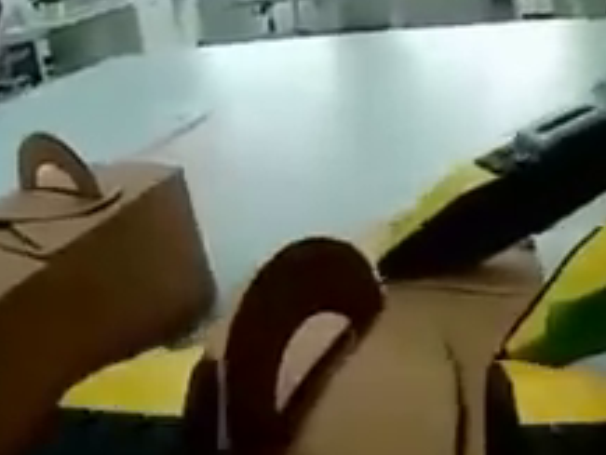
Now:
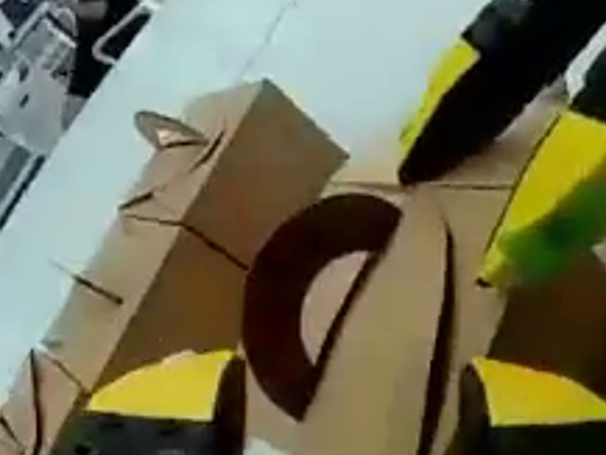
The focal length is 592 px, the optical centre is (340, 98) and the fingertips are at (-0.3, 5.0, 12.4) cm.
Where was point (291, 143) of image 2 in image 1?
[180, 238]
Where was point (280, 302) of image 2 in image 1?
[270, 327]
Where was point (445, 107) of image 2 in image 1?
[449, 212]
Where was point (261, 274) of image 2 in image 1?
[256, 293]
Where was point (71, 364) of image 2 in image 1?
out of view
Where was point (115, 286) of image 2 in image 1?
out of view
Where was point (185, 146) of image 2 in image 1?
[64, 194]
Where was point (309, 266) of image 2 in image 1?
[305, 304]
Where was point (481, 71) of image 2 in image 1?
[494, 191]
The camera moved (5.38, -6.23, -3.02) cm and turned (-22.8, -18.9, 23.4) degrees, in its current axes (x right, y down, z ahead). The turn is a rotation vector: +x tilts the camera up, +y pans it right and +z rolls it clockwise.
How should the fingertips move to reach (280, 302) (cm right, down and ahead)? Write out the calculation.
In image 1: (270, 327)
Lens distortion: noticeable, but triangulation still works here
Without the rotation = (270, 327) rotated by (22.8, 18.9, -23.4) degrees = (510, 57)
Parallax in y = 57 - 302 = -245 px
Pixels from centre = 57 - 98 = -41 px
Depth = (focal length * move down - pixels from centre * move ahead) / parallax = (592 * (-6.23) - (-41) * (-3.02)) / (-245) = (-3688.16 - 123.82) / (-245) = -3811.98 / (-245) = 15.6 cm
Right of the camera: about -1.6 cm
Down from the camera: about 5.6 cm
From the fingertips = (right, down, depth) - fingertips = (-1.6, 5.6, 15.6) - (-0.3, 5.0, 12.4) = (-1.3, 0.6, 3.2) cm
Between the fingers? no
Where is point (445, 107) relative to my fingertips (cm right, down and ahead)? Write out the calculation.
In image 1: (449, 212)
Lens distortion: small
Without the rotation = (449, 212) rotated by (22.8, 18.9, -23.4) degrees = (666, -130)
Parallax in y = -130 - 107 = -237 px
Pixels from centre = -130 - 98 = -228 px
Depth = (focal length * move down - pixels from centre * move ahead) / parallax = (592 * (-6.23) - (-228) * (-3.02)) / (-237) = (-3688.16 - 688.56) / (-237) = -4376.72 / (-237) = 18.5 cm
Right of the camera = (x - centre x) * depth / focal length = (445 - 340) * 18.5 / 592 = 3.3 cm
Down from the camera = (y - centre y) * depth / focal length = (107 - 98) * 18.5 / 592 = 0.3 cm
From the fingertips = (right, down, depth) - fingertips = (3.3, 0.3, 18.5) - (-0.3, 5.0, 12.4) = (3.6, -4.7, 6.1) cm
Between the fingers? no
